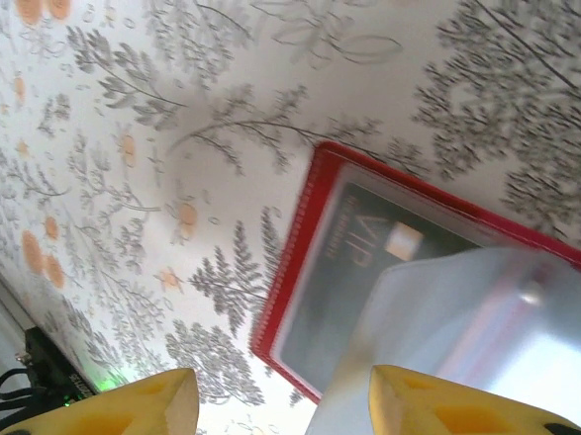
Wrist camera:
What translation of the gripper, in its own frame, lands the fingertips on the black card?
3 cm to the right; 2 cm up; 5 cm forward
